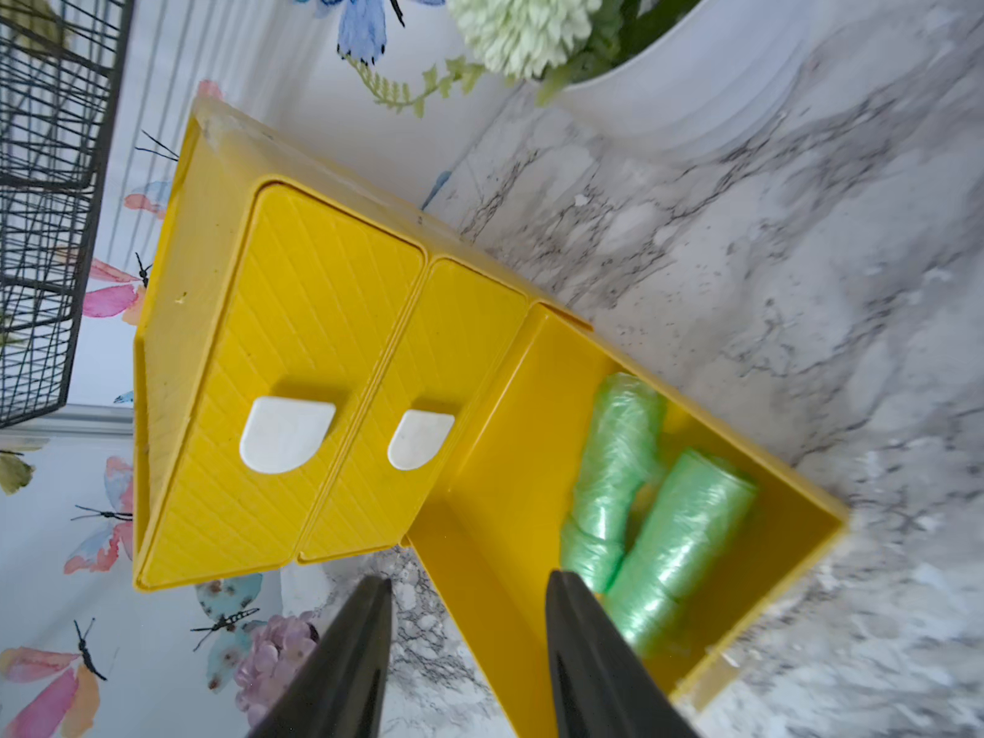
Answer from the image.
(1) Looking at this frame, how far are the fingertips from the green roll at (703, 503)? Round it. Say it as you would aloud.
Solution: Fifteen centimetres
